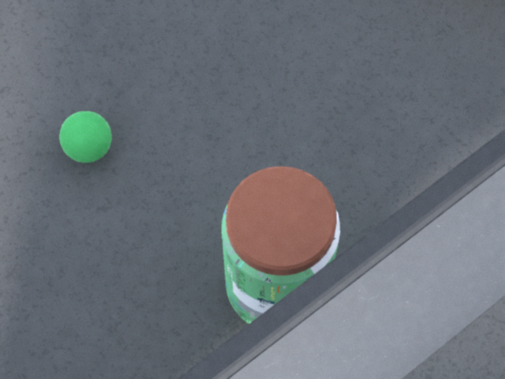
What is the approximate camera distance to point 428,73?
93.8cm

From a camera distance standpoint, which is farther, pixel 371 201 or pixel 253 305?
pixel 371 201

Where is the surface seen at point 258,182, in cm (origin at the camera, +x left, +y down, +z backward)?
(-0.4, -0.4, -74.8)

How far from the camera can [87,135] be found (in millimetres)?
875

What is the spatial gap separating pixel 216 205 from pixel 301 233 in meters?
0.17

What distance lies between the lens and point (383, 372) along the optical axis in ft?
2.01

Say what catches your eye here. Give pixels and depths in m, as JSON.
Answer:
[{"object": "jar", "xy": [275, 237], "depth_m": 0.734}]

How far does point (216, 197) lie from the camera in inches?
35.30

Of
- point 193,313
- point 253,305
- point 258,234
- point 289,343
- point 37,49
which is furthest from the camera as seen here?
point 37,49

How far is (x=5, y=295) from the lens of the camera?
867 millimetres

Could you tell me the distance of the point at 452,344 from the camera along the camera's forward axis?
85.1cm

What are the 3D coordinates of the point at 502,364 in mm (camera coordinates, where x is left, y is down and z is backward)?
(-182, 127, -845)

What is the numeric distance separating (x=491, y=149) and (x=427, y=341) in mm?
261

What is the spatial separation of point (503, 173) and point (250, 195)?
34.8 centimetres

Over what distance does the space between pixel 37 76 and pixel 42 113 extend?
0.03m

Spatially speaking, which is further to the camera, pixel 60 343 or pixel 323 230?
pixel 60 343

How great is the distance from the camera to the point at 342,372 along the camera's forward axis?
0.52 metres

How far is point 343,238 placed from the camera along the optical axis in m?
0.88
